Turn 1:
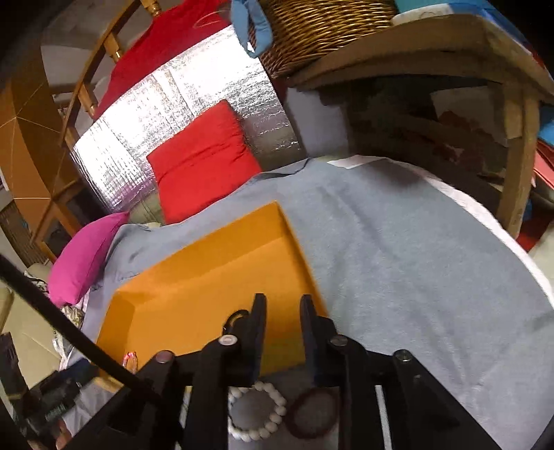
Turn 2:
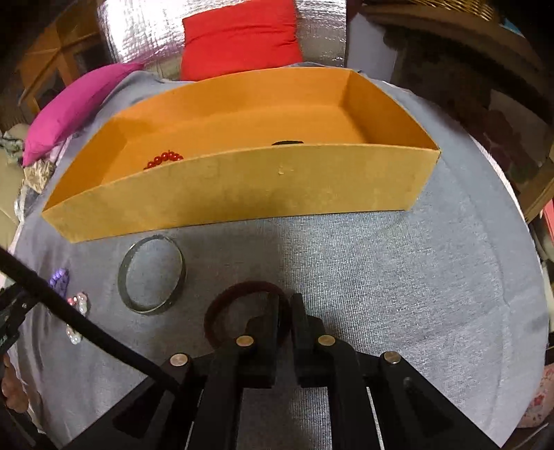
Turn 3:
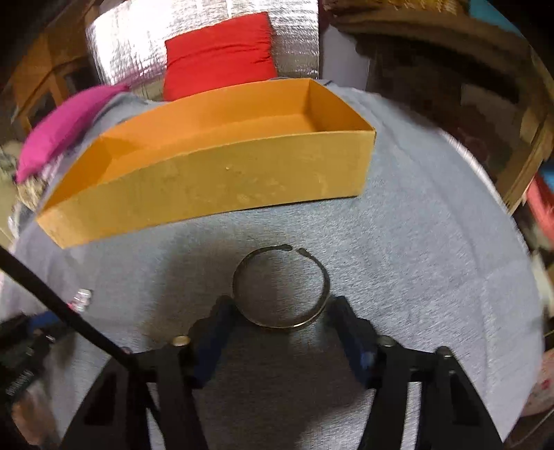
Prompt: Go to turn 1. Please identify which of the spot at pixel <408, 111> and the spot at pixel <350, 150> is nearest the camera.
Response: the spot at pixel <408, 111>

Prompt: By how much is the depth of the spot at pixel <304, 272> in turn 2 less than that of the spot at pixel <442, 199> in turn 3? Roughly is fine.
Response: 32 millimetres

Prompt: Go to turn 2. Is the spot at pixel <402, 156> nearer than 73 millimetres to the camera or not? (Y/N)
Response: N

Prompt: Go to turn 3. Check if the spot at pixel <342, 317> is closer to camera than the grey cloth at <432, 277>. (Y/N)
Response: Y

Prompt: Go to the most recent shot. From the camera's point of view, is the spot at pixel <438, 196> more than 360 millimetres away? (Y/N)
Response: N

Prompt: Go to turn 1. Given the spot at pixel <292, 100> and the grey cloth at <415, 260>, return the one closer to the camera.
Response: the grey cloth at <415, 260>

